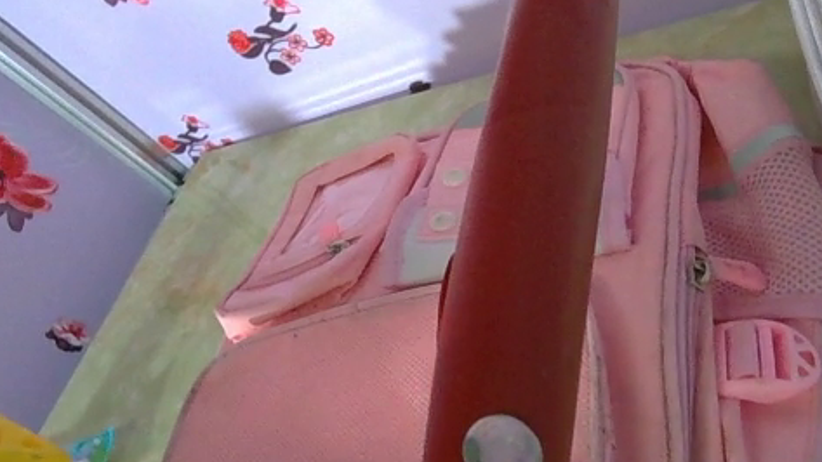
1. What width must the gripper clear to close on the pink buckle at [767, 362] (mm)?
38 millimetres
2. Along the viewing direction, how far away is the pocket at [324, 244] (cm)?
39.5 centimetres
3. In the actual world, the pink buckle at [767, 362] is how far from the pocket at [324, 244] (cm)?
24.9 centimetres
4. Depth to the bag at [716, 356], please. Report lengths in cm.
25.6 centimetres
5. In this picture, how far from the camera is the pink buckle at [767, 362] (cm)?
25.0 centimetres
